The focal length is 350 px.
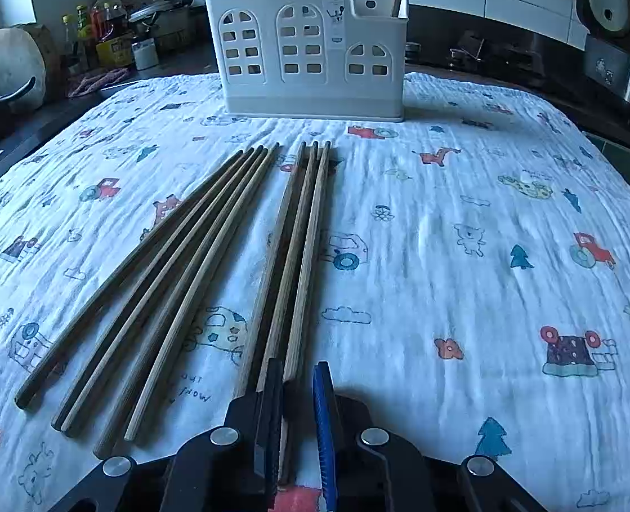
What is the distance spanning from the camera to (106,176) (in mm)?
270

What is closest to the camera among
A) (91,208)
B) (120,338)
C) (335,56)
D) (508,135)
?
(120,338)

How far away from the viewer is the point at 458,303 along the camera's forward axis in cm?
15.6

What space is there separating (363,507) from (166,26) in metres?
1.192

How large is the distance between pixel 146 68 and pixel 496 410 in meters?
1.018

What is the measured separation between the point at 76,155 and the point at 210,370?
0.345m

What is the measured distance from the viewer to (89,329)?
149mm

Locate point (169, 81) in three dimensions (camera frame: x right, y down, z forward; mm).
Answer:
(-252, -319, 527)

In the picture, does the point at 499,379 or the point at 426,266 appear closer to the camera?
the point at 499,379

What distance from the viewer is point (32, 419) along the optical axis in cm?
10.9

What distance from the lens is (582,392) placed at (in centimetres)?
11.5

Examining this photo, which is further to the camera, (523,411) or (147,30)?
(147,30)

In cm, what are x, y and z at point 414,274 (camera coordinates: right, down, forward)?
(5.0, 0.9, 17.0)

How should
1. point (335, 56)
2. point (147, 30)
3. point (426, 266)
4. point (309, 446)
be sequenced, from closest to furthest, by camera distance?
point (309, 446)
point (426, 266)
point (335, 56)
point (147, 30)

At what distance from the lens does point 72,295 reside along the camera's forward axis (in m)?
0.167

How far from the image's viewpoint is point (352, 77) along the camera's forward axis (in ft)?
0.977

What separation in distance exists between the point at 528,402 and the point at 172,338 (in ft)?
0.514

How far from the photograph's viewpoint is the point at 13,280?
17.7 centimetres

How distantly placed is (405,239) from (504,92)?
1.449ft

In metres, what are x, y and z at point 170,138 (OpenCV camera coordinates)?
(-0.144, -0.122, 0.316)

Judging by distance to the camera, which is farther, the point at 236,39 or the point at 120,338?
the point at 236,39

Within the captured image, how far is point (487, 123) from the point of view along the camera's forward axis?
1.109 feet
